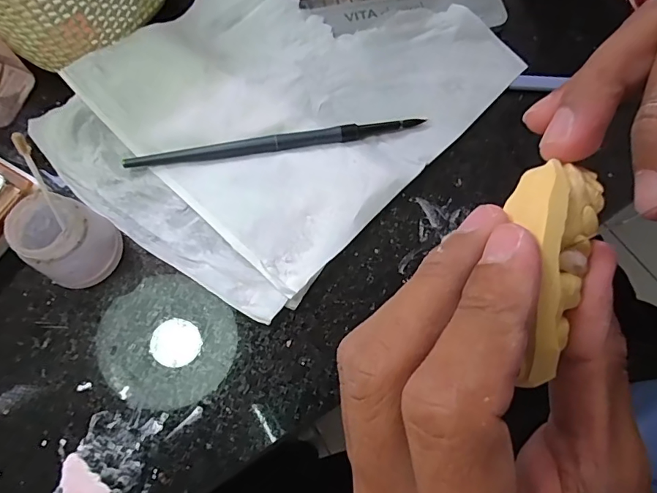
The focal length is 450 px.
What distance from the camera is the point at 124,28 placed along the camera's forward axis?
10.61 inches

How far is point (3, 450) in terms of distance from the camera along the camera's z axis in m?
0.203

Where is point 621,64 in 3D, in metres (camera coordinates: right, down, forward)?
(0.075, -0.047, 0.115)

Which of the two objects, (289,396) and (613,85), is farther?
(289,396)

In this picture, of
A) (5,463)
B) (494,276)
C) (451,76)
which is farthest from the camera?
(451,76)

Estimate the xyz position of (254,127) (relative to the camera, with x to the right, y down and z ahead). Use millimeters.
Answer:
(-42, -67, 254)

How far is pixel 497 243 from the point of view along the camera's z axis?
0.101 metres

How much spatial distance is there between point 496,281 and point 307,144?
176 millimetres

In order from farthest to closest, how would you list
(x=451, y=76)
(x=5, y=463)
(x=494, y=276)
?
(x=451, y=76), (x=5, y=463), (x=494, y=276)

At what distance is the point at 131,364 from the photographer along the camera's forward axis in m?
0.216

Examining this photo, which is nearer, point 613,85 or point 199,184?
point 613,85

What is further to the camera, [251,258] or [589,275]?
[251,258]

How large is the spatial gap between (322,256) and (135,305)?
98 millimetres

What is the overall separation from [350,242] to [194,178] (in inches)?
3.64

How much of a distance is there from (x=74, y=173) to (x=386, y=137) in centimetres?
17.5

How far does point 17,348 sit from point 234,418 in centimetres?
11.3

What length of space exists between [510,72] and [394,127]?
7.9 centimetres

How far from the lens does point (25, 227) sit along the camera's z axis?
211mm

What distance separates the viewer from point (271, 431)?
0.203m

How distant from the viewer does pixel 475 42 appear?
27.1 cm

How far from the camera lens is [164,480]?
198 millimetres

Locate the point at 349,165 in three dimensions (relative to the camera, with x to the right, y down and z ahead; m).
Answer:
(0.011, -0.044, 0.246)

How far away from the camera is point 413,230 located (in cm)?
23.8
